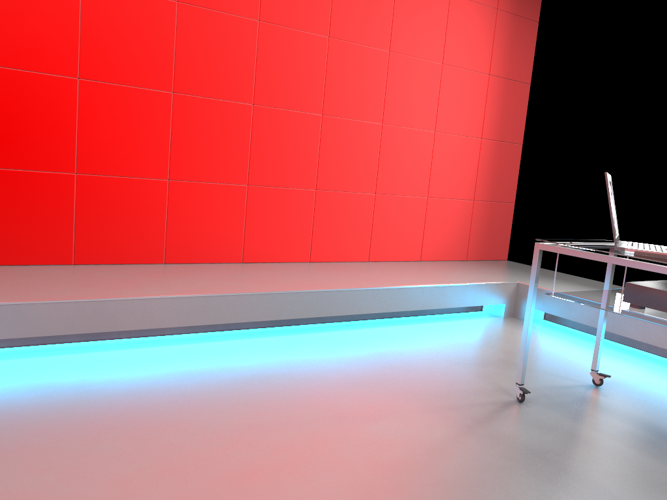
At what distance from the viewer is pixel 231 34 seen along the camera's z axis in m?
3.44

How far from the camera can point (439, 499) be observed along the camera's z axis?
164 centimetres

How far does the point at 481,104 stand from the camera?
15.1 ft

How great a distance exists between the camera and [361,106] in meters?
3.99

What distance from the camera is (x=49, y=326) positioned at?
95.3 inches

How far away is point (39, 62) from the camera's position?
2937 mm

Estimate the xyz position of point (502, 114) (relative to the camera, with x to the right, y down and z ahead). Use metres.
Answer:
(1.38, -1.11, 4.73)

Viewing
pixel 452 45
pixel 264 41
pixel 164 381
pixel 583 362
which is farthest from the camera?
pixel 452 45

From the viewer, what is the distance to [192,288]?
9.46 feet

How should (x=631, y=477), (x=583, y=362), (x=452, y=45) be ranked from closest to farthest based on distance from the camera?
(x=631, y=477) < (x=583, y=362) < (x=452, y=45)

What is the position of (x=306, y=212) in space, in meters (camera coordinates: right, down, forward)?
(-0.18, -0.25, 3.90)

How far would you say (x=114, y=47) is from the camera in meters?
3.11

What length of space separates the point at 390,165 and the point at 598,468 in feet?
8.87

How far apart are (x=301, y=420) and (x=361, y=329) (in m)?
1.32

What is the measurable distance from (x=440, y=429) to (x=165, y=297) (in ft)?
4.48

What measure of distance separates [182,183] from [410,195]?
174 centimetres

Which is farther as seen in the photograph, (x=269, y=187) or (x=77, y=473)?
(x=269, y=187)

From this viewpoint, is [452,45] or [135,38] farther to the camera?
[452,45]

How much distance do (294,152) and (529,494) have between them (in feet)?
8.59

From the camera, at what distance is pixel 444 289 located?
3.60m

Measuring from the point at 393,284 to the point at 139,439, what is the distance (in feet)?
6.34

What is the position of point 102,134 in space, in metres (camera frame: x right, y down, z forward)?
(-1.26, -0.63, 3.15)

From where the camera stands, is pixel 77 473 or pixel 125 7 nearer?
pixel 77 473
